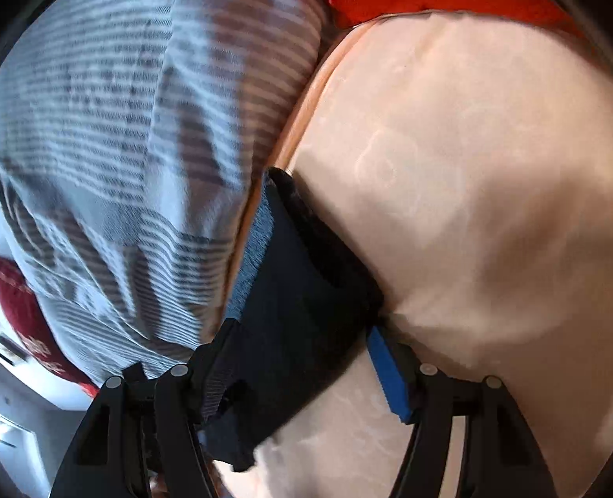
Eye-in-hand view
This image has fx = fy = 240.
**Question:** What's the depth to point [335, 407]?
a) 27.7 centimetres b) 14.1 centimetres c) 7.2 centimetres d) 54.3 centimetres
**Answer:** b

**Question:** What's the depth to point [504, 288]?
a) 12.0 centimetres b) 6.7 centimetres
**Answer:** b

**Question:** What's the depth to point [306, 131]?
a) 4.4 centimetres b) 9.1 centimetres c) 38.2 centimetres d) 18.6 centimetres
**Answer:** d

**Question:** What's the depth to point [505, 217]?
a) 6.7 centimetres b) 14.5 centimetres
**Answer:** a

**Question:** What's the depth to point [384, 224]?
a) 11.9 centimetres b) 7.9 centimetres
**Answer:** a

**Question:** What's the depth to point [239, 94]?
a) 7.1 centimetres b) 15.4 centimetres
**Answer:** b

